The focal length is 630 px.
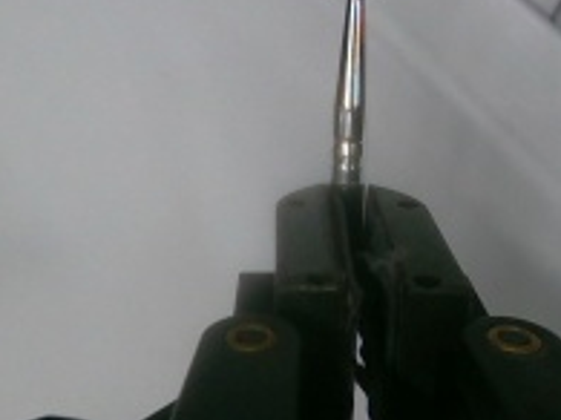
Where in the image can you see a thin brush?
(346,84)

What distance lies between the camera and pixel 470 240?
6.92 inches

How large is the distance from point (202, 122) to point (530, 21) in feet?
0.340

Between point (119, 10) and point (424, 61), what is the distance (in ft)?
0.329

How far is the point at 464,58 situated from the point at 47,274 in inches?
5.58

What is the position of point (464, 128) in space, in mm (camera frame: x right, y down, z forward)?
(54, -24, 183)

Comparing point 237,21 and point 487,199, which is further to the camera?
point 237,21

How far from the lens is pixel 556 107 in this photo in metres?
0.181

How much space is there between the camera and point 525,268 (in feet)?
0.565

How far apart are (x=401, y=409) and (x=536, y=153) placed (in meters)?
0.127

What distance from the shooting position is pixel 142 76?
0.656ft

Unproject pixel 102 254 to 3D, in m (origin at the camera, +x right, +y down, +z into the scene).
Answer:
(-0.054, 0.013, 0.189)

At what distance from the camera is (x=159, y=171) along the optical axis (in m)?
0.192

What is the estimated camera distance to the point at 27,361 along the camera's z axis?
18.5cm

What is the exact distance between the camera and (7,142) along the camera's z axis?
7.93 inches

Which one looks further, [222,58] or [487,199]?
[222,58]

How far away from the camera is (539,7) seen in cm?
18.5
